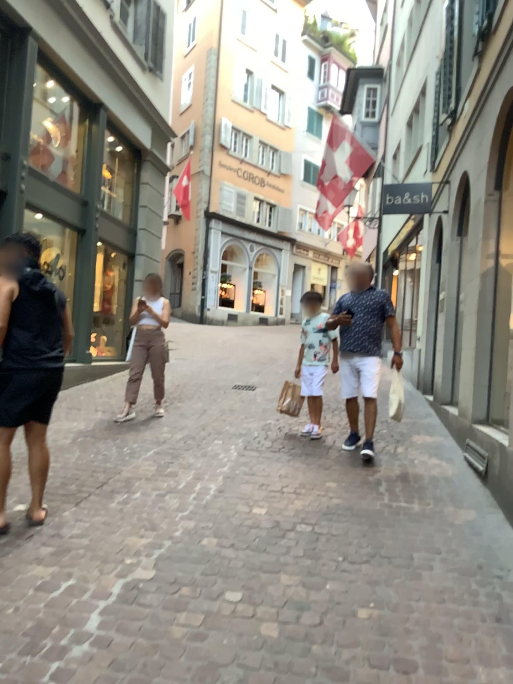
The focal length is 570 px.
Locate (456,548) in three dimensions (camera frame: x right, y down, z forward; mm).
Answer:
(1085, 1148, 3049)

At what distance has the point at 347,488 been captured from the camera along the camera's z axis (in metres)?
3.90

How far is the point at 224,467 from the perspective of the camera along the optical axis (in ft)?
13.9

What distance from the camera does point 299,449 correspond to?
4.83m

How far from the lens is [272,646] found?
2123 mm

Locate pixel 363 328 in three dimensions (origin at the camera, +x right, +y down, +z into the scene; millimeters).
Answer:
(934, -51, 4898)

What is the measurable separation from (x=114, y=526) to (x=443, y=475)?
96.5 inches

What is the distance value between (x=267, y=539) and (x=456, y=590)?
3.22 ft

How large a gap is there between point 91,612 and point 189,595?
0.41 metres

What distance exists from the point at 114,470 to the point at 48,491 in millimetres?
539

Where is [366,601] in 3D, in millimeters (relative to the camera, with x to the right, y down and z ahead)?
(482, 1161, 2465)

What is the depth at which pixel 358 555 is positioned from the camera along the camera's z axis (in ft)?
9.54

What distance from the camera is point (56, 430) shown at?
16.3 ft

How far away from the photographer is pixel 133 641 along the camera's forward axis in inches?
83.7

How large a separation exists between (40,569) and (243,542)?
1012mm

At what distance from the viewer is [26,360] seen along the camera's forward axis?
308 cm

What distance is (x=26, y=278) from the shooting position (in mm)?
3131
